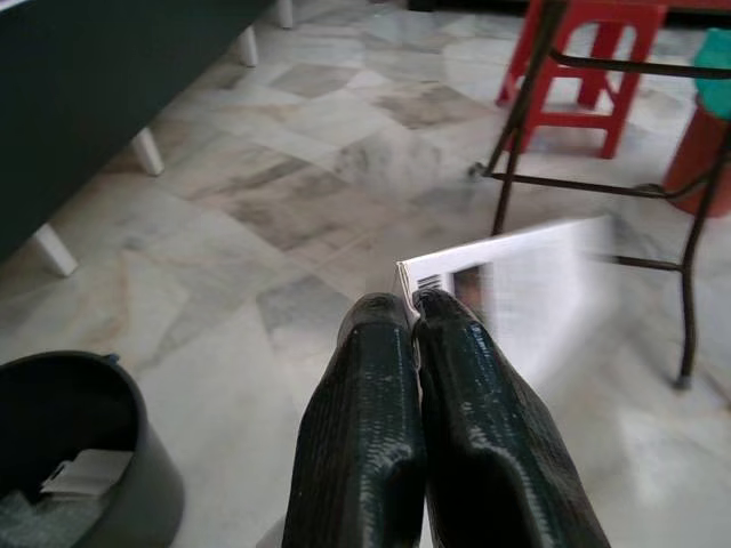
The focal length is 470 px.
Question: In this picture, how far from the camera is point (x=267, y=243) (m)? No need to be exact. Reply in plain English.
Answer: The distance between the lens and point (x=267, y=243) is 1.17m.

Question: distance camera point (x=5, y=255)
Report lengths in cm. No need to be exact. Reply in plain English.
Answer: The estimated depth of point (x=5, y=255) from the camera is 83cm.

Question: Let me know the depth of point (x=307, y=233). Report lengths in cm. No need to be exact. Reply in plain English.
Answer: The distance between the lens and point (x=307, y=233) is 119cm.

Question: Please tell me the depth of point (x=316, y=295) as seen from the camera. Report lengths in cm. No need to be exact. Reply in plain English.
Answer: Along the camera's viewing axis, point (x=316, y=295) is 105cm out.

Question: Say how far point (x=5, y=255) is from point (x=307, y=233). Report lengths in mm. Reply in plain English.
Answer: Going straight from point (x=5, y=255) to point (x=307, y=233) covers 618mm.

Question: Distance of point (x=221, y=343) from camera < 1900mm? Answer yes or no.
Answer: Yes

